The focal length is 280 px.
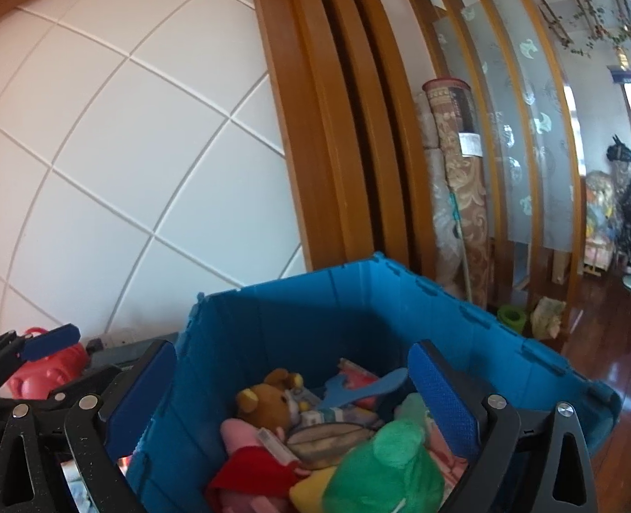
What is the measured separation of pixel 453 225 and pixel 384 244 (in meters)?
0.325

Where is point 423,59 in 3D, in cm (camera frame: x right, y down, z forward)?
(55.0, -95.2, 106.3)

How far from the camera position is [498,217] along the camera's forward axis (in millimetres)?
1107

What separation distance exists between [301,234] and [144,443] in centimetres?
71.5

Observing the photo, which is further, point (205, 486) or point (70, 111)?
point (70, 111)

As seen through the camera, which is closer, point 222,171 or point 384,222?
point 222,171

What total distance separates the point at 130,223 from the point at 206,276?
0.283m

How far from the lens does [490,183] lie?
42.07 inches

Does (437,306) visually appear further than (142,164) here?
No

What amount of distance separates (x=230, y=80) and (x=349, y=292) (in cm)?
72.1

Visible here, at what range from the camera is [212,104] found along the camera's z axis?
72.7 cm

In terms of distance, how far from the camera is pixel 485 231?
1.013 meters

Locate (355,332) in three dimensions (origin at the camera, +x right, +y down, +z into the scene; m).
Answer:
(0.094, 0.176, 0.638)

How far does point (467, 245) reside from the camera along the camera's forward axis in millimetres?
1013

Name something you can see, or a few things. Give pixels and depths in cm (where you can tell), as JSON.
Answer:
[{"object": "green plush", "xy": [385, 473], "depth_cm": 16.1}, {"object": "brown bear plush", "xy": [266, 404], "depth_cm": 40.4}, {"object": "red plastic bag", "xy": [51, 376]}, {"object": "blue plastic crate", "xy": [321, 312], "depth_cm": 61.5}, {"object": "red dress", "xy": [252, 473], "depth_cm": 24.4}]

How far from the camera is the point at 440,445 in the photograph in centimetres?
24.8

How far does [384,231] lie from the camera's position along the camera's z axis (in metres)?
0.893

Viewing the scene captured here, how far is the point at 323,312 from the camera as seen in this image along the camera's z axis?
61.6 cm
